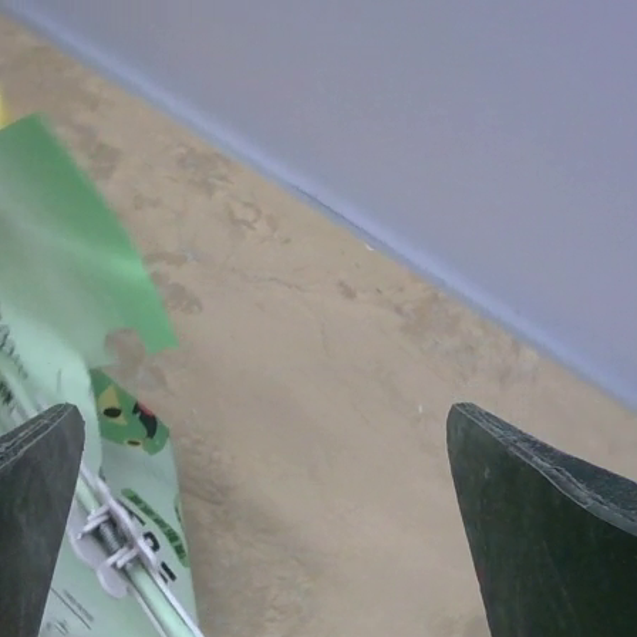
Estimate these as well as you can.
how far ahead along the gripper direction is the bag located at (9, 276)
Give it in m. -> 0.142
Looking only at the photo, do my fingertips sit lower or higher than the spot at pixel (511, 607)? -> higher
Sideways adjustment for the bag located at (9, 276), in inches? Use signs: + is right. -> -5.1
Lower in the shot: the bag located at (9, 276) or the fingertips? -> the fingertips
